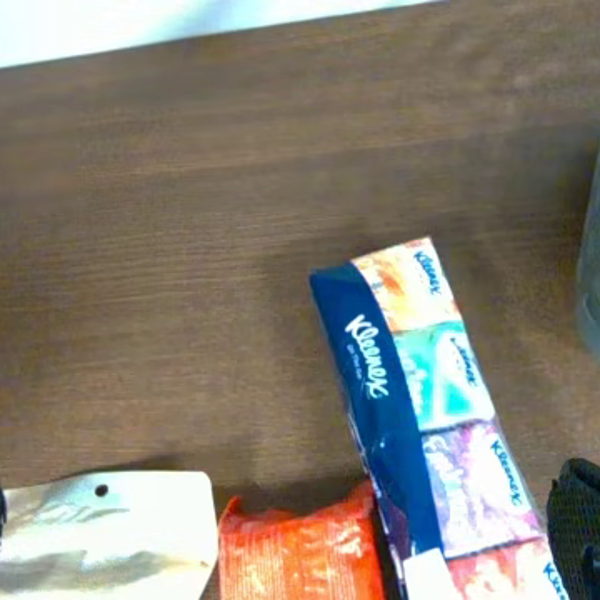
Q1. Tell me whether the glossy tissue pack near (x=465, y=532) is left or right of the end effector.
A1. Right.

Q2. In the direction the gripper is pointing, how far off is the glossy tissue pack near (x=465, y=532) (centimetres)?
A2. Roughly 10.0 cm.

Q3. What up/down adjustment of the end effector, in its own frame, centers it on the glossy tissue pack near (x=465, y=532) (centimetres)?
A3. Down 12.6 cm.

